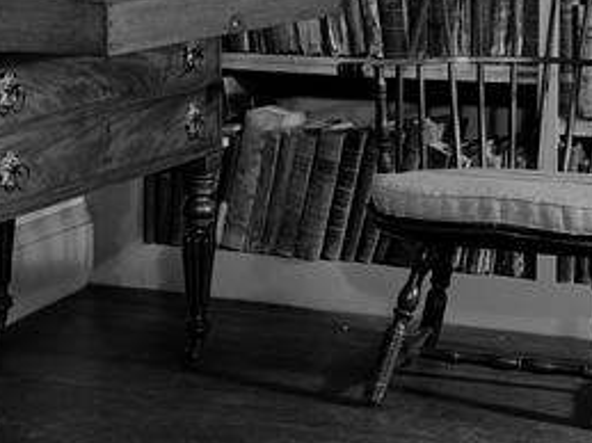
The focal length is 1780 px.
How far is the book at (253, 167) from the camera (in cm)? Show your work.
Edge pixels: (277, 106), (227, 249)
Physical span ≈ 38.6 cm
Span in the image = sqrt((277 - 227)^2 + (249 - 106)^2) = 151 px
Depth = focal length * physical span / span in the image = 1780 * 38.6 / 151 = 455.0 cm
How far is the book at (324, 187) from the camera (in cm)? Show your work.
Edge pixels: (339, 129), (316, 262)
Physical span ≈ 33.9 cm
Span in the image = sqrt((339 - 316)^2 + (262 - 129)^2) = 135 px
Depth = focal length * physical span / span in the image = 1780 * 33.9 / 135 = 447.0 cm
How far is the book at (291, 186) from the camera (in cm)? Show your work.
Edge pixels: (301, 130), (288, 257)
Physical span ≈ 32.2 cm
Span in the image = sqrt((301 - 288)^2 + (257 - 130)^2) = 128 px
Depth = focal length * physical span / span in the image = 1780 * 32.2 / 128 = 447.8 cm
